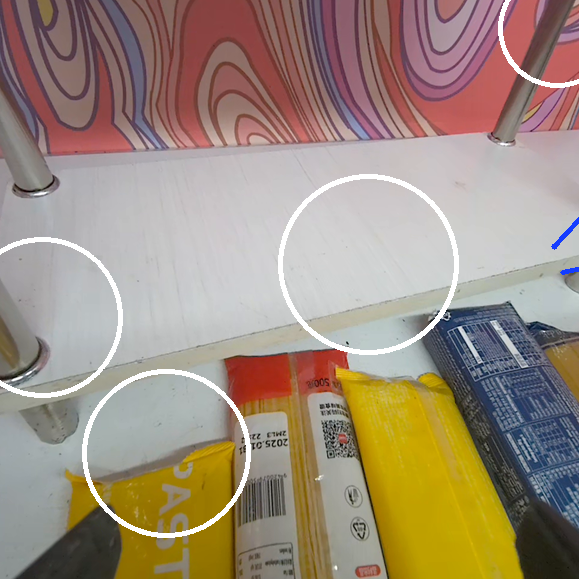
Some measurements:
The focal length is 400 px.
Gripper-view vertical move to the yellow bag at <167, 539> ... down
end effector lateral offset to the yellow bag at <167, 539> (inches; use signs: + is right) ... -3
